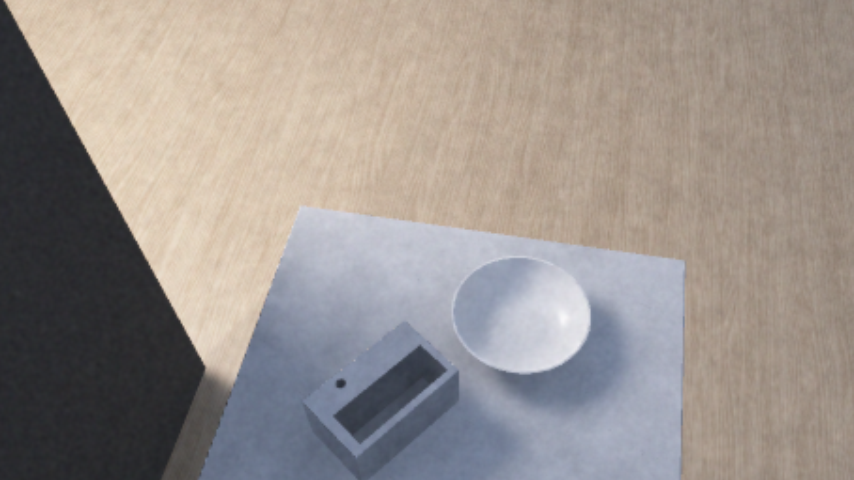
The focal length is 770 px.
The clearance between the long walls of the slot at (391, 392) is 46 mm.
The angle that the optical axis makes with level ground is 52 deg.
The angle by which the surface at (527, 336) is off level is 0 deg.
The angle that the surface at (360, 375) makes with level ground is 1 deg.
